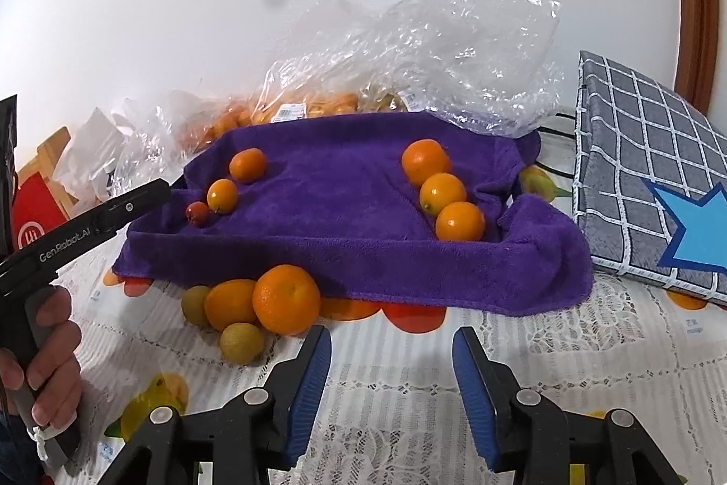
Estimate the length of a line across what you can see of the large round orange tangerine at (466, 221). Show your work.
Actual size: about 3.1 cm
Edges: (436, 220), (484, 222)
Size in pixels = sqrt((484 - 436)^2 + (222 - 220)^2) = 48 px
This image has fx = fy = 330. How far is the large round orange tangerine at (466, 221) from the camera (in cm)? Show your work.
Distance from the camera = focal length * actual size / size in pixels = 330 * 3.1 / 48 = 21.3 cm
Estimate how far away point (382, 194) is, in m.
0.271
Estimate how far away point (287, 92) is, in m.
0.420
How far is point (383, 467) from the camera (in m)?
0.126
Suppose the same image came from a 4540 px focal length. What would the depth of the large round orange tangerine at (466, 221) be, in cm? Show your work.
Distance from the camera = focal length * actual size / size in pixels = 4540 * 3.1 / 48 = 293.2 cm
